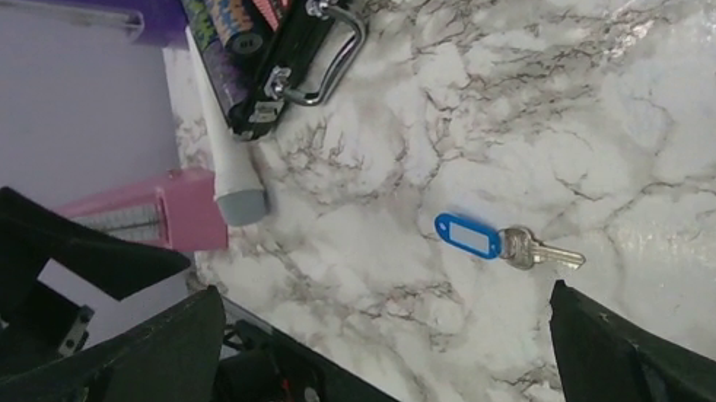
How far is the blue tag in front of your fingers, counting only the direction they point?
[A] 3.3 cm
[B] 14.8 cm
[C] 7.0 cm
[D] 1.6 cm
[B] 14.8 cm
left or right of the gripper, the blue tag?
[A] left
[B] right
[B] right
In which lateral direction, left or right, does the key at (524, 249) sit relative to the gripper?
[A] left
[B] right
[B] right
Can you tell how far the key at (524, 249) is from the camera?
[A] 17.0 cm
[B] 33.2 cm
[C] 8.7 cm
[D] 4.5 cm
[B] 33.2 cm
